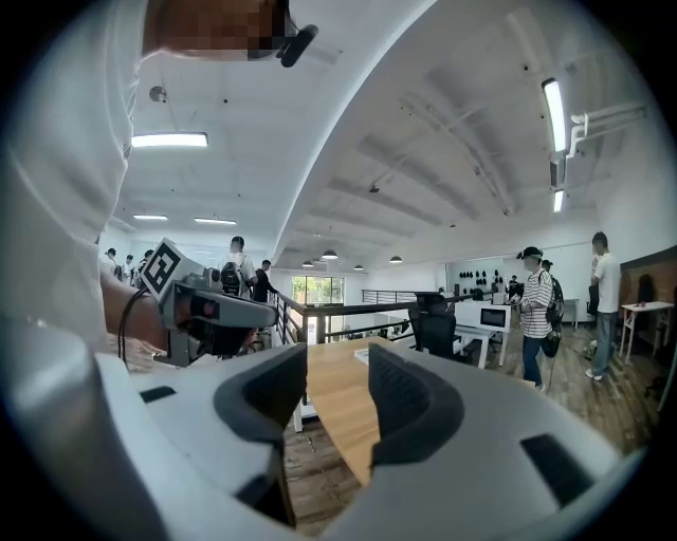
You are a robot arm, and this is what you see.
How much distance separates the camera from point [355, 184] (feet)?
11.9
Estimate depth: point [403, 128]. Give it in feet.
6.3
Find the depth of point [246, 179]. Give it in feet.
10.6
distance camera point [439, 186]
Give it in feet.
10.8
So how far away from us is point [450, 190] in this picture (feet)?
11.2
Estimate the distance from the camera to point [407, 168]. Give it in feet.
9.2
